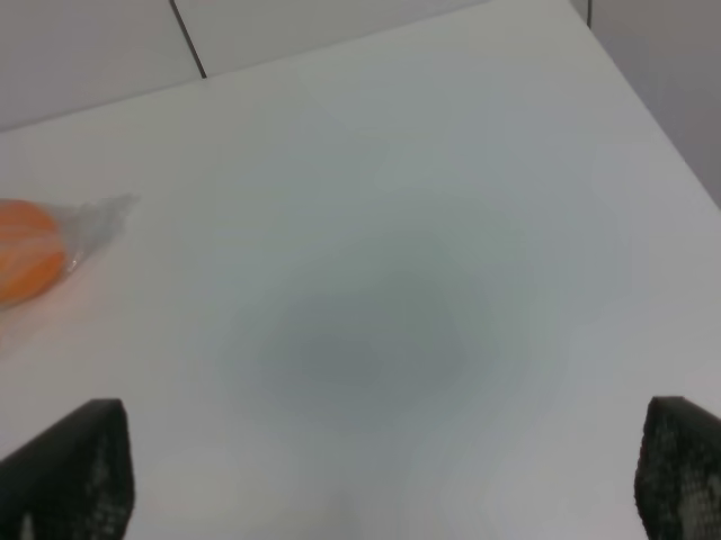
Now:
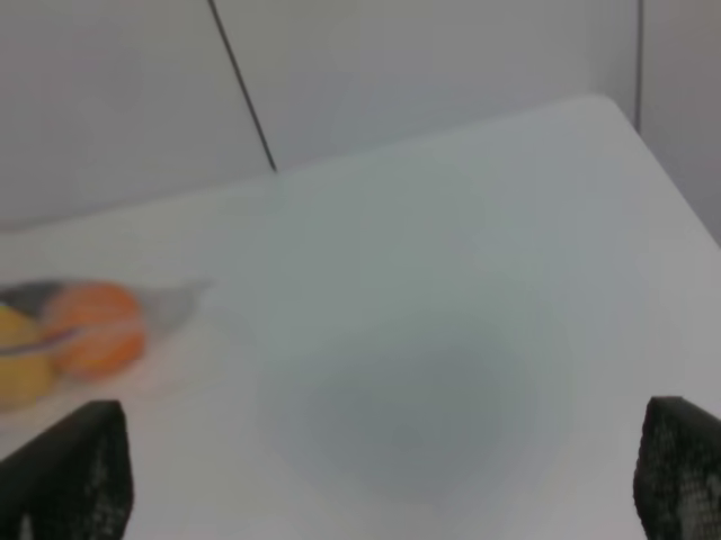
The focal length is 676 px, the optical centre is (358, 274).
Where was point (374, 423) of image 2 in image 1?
[312, 342]
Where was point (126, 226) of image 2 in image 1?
[41, 141]
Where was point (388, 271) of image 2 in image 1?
[327, 184]
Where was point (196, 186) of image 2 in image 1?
[118, 95]
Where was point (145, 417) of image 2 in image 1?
[66, 344]
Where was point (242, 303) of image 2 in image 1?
[170, 221]
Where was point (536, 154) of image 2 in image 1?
[484, 57]
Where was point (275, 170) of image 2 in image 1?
[205, 77]
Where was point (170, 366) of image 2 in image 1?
[93, 289]
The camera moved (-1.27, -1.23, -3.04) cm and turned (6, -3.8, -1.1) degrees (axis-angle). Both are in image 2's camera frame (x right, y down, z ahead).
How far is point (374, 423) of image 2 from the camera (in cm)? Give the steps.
In image 1: (312, 342)
Lens distortion: small
With the camera's turn undone = (312, 342) rotated by (-6, 3.8, 1.1) degrees = (355, 414)
Parallax in x = 355 - 374 = -19 px
Pixels from centre = 355 - 358 = -3 px
Depth = (focal length · move right - pixels from centre · move ahead) / parallax = (676 · (-1.27) - (-3) · (-3.04)) / (-19) = (-858.52 - 9.12) / (-19) = -867.64 / (-19) = 45.7 cm
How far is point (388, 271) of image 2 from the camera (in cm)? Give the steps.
In image 1: (327, 184)
Lens distortion: small
With the camera's turn undone = (327, 184) rotated by (-6, 3.8, 1.1) degrees = (373, 255)
Parallax in y = 255 - 271 = -16 px
Pixels from centre = 255 - 274 = -19 px
Depth = (focal length · move down - pixels from centre · move ahead) / parallax = (676 · (-1.23) - (-19) · (-3.04)) / (-16) = (-831.48 - 57.76) / (-16) = -889.24 / (-16) = 55.6 cm
